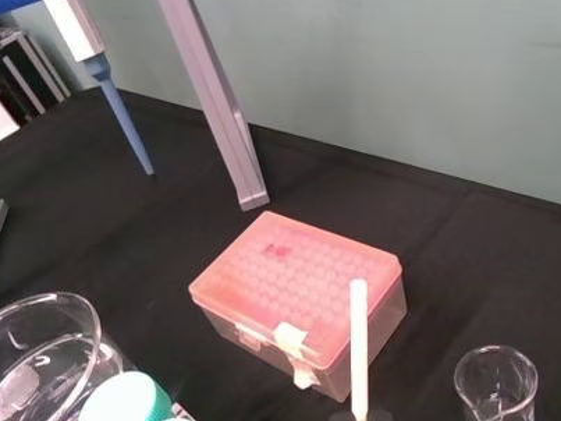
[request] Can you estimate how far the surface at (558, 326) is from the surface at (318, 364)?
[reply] 151 mm.
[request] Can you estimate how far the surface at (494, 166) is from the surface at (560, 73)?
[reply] 190 mm.
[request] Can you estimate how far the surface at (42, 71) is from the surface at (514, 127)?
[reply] 1336 mm.
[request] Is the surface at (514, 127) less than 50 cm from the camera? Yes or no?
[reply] No.
